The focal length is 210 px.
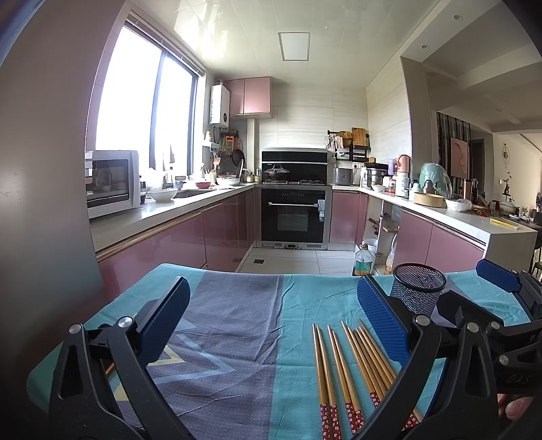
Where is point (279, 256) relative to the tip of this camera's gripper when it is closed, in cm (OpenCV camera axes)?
(7.4, 40.3, 224.9)

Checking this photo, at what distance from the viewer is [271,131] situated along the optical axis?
2850mm

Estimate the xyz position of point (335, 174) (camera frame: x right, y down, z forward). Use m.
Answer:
(0.776, -0.536, 2.468)

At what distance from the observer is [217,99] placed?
2234 mm

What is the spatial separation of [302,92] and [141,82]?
2.232 meters

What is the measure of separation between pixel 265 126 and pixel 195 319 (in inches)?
116.64

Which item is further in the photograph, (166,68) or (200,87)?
(200,87)

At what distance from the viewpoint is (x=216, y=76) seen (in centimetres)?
226.8

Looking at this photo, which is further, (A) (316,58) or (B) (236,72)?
(B) (236,72)

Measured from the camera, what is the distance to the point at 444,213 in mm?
773

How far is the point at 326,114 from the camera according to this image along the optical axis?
2691 mm

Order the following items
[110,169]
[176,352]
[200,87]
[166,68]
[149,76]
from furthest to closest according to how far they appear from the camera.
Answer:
[200,87] → [166,68] → [149,76] → [110,169] → [176,352]

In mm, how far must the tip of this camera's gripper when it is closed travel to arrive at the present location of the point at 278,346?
184

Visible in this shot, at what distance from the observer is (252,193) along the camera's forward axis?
247.2 cm

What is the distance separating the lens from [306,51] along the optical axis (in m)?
1.697

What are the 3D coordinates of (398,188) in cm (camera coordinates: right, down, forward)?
(114.8, -26.8, 163.8)

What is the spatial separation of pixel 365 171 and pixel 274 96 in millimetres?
1711

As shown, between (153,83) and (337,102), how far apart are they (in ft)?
8.003

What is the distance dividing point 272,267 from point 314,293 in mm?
1761

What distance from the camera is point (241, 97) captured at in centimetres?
250.7

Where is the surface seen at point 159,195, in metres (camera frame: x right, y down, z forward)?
(-0.620, -0.125, 1.015)

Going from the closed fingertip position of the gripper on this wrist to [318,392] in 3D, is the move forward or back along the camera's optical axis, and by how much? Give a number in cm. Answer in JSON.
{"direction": "forward", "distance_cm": 3.8}

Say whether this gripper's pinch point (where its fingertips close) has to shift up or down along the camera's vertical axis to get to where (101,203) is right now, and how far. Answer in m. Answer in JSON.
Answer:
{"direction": "up", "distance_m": 0.087}

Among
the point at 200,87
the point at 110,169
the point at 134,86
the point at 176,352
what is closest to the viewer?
the point at 176,352

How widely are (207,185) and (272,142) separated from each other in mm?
1456

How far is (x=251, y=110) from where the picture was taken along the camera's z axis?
253.9 centimetres

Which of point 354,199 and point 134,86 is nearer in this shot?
point 134,86
